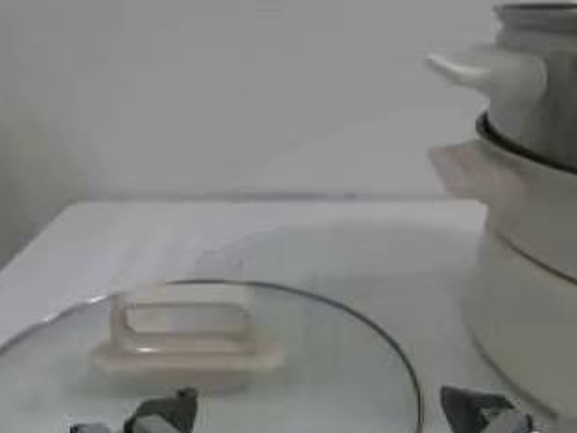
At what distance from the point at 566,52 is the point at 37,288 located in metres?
0.435

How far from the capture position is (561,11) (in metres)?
0.290

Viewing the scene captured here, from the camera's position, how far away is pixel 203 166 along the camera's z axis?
0.712 metres

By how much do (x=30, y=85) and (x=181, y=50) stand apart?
6.95 inches

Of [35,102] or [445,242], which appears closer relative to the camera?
[445,242]

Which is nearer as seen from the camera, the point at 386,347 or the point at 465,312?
the point at 386,347

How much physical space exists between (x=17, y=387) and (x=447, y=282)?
342 mm

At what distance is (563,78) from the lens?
29.4 cm

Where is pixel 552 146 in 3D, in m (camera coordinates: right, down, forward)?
(0.133, -0.035, 0.307)

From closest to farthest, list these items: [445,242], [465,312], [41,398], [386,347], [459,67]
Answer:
[459,67], [41,398], [386,347], [465,312], [445,242]

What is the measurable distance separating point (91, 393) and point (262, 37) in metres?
0.425

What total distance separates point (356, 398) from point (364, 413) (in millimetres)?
14

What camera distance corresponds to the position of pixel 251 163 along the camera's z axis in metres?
0.709

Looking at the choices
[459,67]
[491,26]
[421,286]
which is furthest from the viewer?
[491,26]

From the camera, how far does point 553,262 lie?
319 millimetres

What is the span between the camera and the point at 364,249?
1.921ft

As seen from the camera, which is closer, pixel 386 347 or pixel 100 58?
pixel 386 347

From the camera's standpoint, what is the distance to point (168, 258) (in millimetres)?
564

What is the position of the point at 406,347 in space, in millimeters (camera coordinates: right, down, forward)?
(83, 93, 423)

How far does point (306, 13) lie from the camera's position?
65.0 cm

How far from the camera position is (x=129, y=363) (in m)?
0.354

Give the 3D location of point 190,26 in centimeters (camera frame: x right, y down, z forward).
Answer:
(-10.4, -20.1, 65.8)

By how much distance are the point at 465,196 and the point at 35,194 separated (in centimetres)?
55.4
